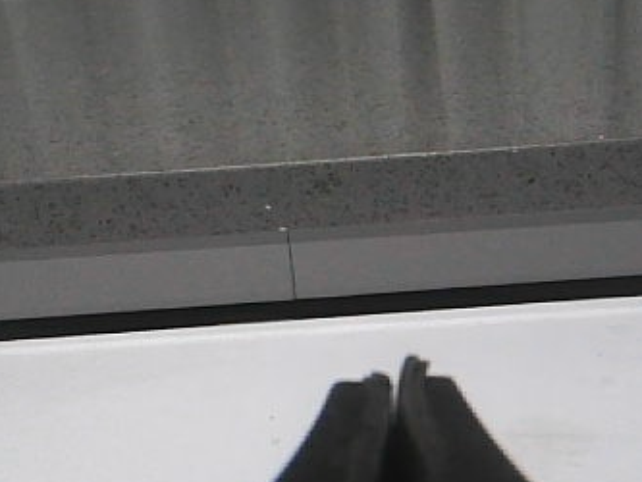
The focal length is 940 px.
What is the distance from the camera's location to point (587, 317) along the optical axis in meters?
0.518

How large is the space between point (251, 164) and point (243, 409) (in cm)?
13.0

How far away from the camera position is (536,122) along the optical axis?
0.531 metres

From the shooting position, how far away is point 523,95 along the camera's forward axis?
0.583 metres

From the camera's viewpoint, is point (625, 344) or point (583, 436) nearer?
point (583, 436)

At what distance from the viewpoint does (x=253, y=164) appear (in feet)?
1.672

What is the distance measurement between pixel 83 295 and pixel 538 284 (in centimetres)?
26.2

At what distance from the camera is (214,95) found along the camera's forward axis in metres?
0.654

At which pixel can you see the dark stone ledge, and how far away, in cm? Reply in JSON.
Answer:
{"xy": [351, 186], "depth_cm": 50.9}

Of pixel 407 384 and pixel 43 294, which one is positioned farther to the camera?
pixel 43 294

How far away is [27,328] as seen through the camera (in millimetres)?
569

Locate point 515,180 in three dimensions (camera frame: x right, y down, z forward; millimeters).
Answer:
(105, -33, 502)

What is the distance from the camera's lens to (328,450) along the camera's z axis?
0.101 metres

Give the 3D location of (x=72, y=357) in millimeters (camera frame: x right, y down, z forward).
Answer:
(-136, 64, 535)

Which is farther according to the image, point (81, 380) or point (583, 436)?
point (81, 380)

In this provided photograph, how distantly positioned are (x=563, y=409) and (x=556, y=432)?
18mm

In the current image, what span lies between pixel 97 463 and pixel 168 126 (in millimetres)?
229

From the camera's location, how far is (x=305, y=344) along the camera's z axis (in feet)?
1.716
